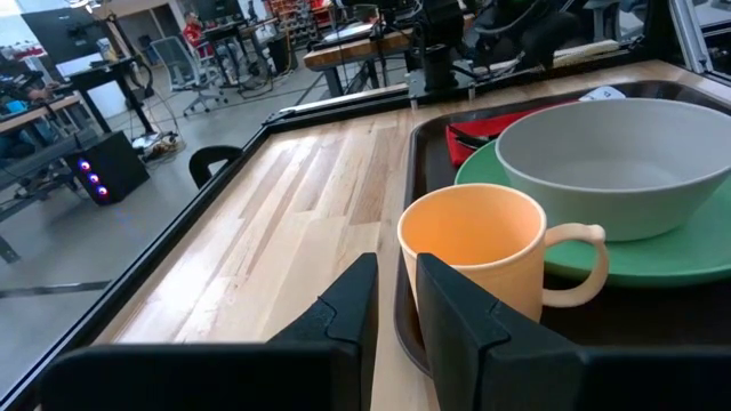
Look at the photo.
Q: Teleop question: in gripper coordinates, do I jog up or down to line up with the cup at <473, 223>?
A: The gripper should go down.
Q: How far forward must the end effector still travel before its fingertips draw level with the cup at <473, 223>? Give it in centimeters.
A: Approx. 13.9 cm.
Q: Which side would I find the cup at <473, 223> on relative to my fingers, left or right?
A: Right, no doubt.
